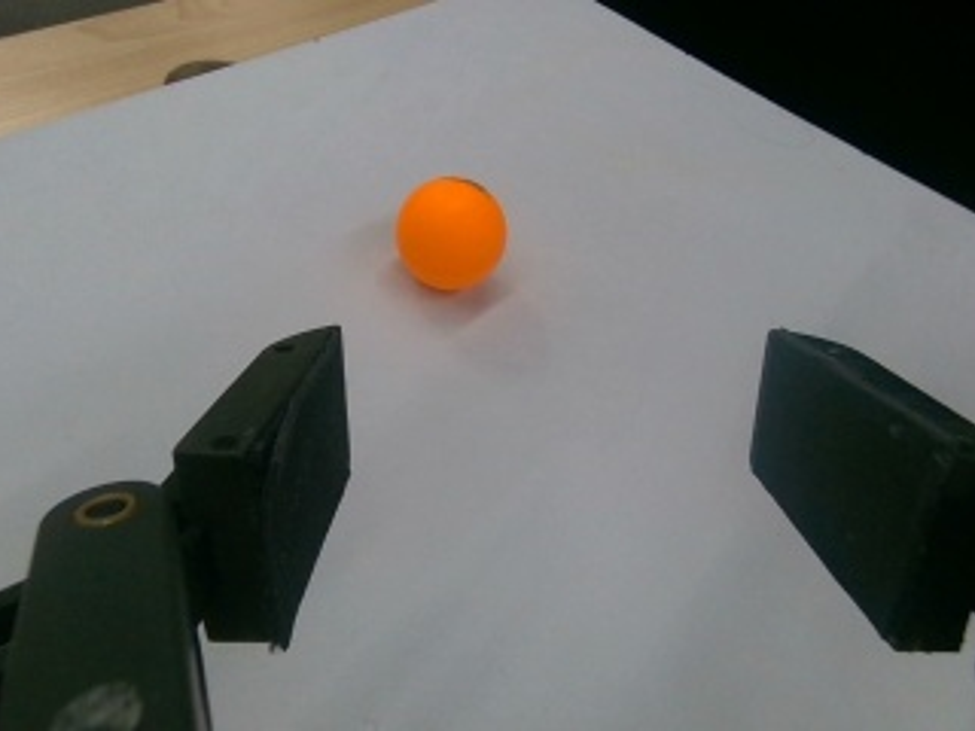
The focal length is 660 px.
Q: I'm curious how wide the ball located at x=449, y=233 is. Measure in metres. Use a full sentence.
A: For the ball located at x=449, y=233, the width is 0.040 metres.
